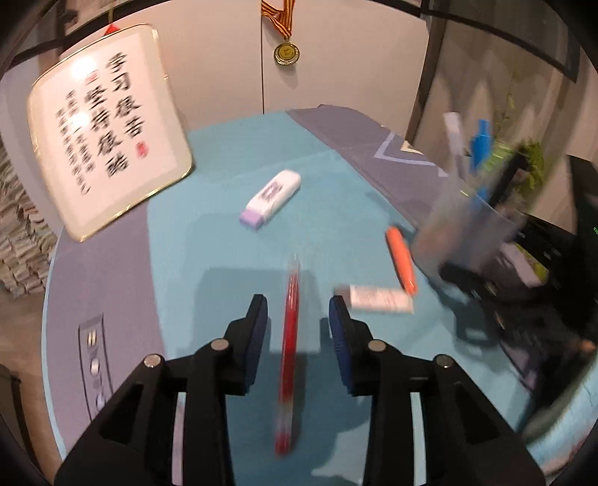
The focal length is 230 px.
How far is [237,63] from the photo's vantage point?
0.40 metres

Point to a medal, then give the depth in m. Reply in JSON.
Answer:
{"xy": [286, 52], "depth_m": 0.403}

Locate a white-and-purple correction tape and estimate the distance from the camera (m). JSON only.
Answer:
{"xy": [271, 198], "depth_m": 0.211}

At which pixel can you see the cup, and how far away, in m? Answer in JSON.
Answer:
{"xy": [464, 232], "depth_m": 0.130}

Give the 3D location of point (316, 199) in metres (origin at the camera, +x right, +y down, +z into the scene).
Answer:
(0.017, -0.046, 0.236)

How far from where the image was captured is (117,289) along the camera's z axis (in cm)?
15.9

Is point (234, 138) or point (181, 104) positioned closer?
point (234, 138)

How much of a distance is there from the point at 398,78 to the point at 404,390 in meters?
0.81

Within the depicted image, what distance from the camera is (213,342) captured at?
0.08 metres

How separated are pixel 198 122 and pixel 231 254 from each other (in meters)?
0.48

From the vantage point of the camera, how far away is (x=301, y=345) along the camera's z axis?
0.480ft

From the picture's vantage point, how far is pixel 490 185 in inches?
3.90

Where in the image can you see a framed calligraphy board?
[101,123]

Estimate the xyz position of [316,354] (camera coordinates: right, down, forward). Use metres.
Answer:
(0.011, 0.075, 0.142)

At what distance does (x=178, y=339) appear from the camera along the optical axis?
0.464 ft

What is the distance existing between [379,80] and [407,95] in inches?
5.62

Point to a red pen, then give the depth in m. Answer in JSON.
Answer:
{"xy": [290, 337], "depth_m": 0.147}

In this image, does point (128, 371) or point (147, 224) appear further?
point (147, 224)

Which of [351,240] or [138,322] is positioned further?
[351,240]

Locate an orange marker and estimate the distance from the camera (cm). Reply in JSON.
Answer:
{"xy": [402, 258], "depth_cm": 18.3}

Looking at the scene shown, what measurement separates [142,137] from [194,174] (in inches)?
3.37

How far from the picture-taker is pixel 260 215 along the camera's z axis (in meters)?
0.20

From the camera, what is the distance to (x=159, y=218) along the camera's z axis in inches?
8.33
